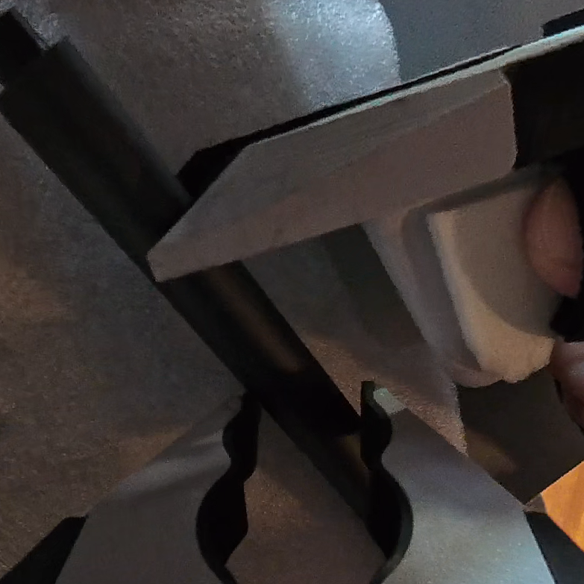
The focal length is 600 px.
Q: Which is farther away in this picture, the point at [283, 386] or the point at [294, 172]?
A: the point at [283, 386]
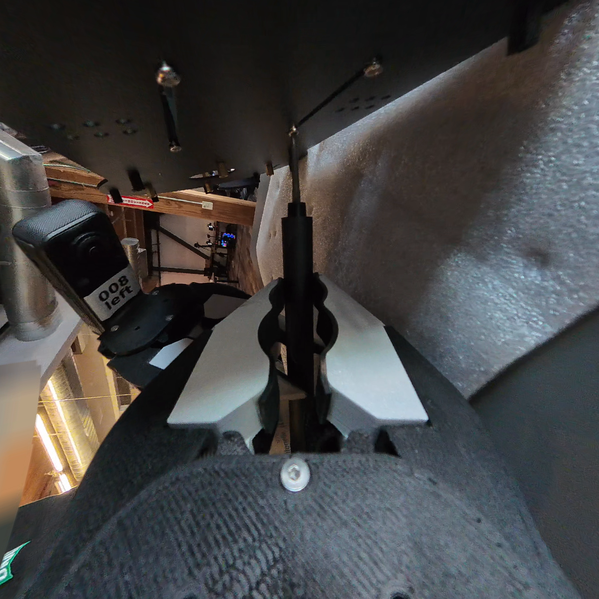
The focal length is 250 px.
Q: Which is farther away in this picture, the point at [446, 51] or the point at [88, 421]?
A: the point at [88, 421]
